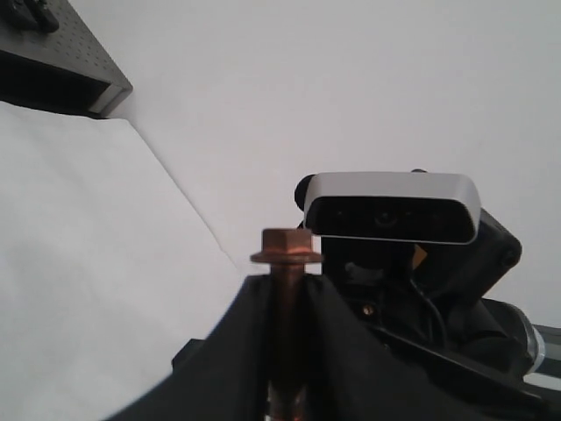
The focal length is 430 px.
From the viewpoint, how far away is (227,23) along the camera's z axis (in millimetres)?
745

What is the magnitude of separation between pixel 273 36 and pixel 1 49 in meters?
0.389

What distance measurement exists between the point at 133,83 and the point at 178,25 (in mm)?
137

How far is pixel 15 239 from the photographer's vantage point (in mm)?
436

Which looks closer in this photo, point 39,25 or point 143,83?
point 39,25

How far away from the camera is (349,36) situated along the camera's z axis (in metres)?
0.689

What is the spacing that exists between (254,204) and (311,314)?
0.673 metres

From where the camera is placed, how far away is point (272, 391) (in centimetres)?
10.9

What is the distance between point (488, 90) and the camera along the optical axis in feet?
2.115

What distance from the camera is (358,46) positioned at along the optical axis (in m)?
0.687

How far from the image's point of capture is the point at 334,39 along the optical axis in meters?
0.696

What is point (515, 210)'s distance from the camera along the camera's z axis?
2.150 feet

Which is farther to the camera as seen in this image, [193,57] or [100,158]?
[193,57]

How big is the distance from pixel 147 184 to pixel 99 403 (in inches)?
15.38

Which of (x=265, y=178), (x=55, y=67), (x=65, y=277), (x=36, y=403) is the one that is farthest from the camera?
(x=265, y=178)

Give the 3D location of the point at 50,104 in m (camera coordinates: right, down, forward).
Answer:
(-0.354, -0.133, 0.671)

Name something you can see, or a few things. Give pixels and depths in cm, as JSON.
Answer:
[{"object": "copper bolt", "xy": [286, 289], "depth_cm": 10.9}]

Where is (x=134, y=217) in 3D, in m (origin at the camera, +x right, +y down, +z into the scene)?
(-0.212, 0.038, 0.628)
